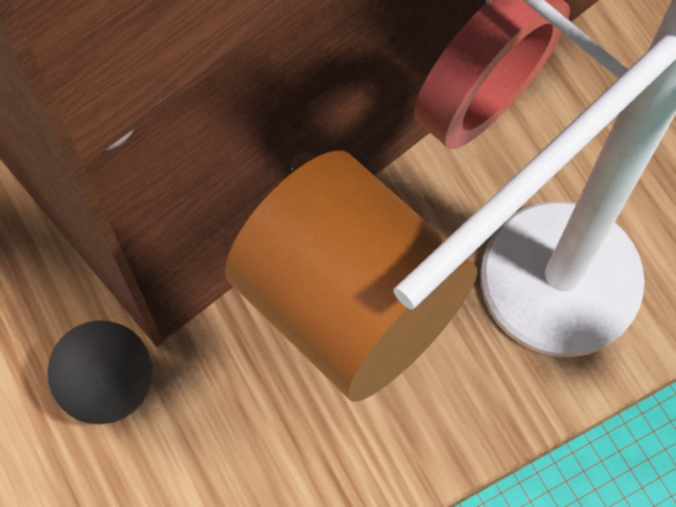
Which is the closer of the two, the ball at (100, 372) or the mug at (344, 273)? the mug
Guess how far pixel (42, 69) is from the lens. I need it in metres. 0.576 meters
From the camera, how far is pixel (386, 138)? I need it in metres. 0.877 meters
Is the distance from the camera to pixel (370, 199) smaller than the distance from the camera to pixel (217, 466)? yes
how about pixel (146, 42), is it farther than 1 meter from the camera no
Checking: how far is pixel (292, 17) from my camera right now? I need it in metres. 0.912 meters
